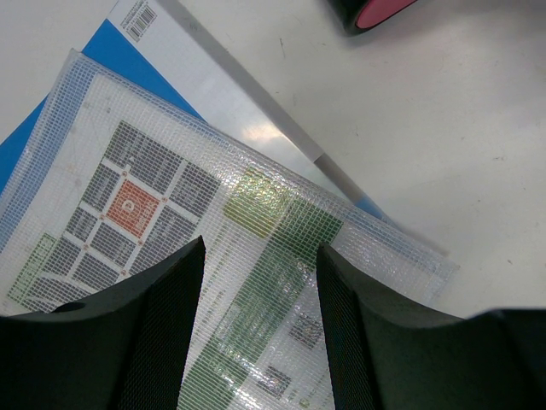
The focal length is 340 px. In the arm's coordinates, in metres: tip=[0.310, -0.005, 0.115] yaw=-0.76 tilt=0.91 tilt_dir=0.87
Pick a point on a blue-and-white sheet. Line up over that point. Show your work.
Blue-and-white sheet: at (162, 51)
Where the gripper would land: (274, 235)
Error right in the image ≈ -0.083 m
Error up in the image ≈ 0.132 m
Image right, in the arm's axes = (cos(yaw), sin(yaw)) = (cos(-0.76), sin(-0.76)) = (0.725, -0.689)
Image up, in the arm's axes = (-sin(yaw), cos(yaw)) = (0.689, 0.725)
Move = error right · image right + error up · image up = -0.083 · (0.725, -0.689) + 0.132 · (0.689, 0.725) = (0.031, 0.153) m
Target = tip + move = (0.310, -0.005) + (0.031, 0.153) = (0.341, 0.148) m
Distance to move = √(0.031² + 0.153²) = 0.156 m
Lined up before the move (within 0.02 m)? 0.156 ≥ 0.02, so no
